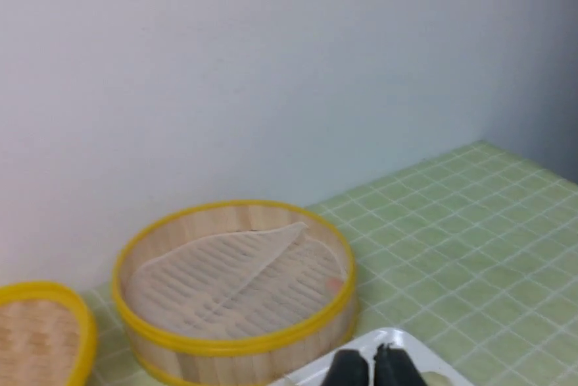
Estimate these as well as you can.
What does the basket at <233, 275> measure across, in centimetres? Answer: 24.7 cm
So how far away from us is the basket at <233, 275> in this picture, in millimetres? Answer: 688 mm
